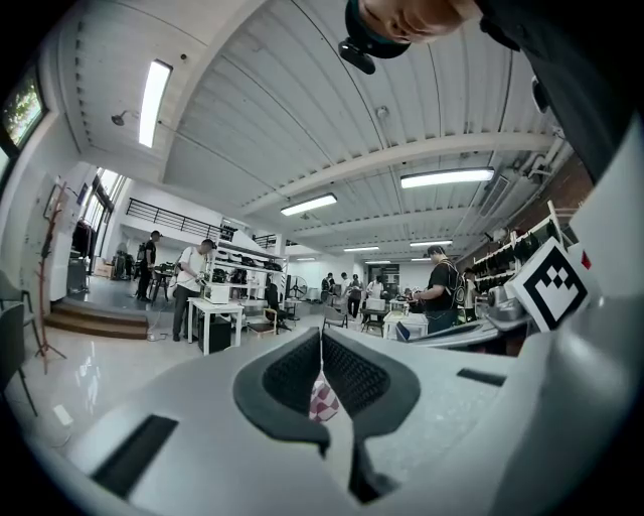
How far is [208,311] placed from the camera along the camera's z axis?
5.234 feet

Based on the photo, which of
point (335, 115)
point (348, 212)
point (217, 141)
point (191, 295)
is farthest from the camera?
point (348, 212)

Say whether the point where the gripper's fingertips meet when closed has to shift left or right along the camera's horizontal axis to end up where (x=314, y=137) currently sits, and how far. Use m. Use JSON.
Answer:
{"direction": "left", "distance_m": 0.091}

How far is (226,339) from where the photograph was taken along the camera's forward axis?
1.87 metres

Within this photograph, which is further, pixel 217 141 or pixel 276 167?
pixel 276 167

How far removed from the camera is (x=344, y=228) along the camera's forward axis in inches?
161.75

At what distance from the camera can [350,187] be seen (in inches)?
100.17

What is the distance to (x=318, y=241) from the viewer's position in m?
5.29

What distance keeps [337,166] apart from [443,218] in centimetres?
272.0

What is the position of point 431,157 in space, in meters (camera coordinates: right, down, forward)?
(1.506, -1.349, 1.589)

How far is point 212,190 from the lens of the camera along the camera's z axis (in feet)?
8.61

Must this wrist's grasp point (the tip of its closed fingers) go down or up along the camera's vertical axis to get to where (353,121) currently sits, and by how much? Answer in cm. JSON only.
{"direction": "up", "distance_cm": 150.8}

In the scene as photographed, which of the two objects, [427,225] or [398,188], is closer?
[398,188]

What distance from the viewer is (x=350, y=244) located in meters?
5.31

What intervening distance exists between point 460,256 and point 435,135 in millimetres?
6226

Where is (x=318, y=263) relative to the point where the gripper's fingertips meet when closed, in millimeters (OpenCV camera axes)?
(-124, 249, 5906)

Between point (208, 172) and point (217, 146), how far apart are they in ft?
2.41

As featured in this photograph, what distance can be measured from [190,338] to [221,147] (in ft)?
9.69

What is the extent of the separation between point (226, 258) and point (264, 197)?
4.794ft

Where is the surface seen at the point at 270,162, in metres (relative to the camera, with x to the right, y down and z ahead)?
(-0.761, -1.389, 1.984)

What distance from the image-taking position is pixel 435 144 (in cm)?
125.7

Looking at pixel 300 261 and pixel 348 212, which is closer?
pixel 348 212

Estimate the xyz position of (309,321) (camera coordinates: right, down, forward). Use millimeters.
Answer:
(-373, 2067, 4496)

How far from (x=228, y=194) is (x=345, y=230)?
10.176ft

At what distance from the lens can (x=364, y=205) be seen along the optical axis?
3082 millimetres

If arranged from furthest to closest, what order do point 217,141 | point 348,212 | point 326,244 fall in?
point 326,244, point 348,212, point 217,141

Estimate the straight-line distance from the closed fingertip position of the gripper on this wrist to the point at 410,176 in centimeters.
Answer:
211.2
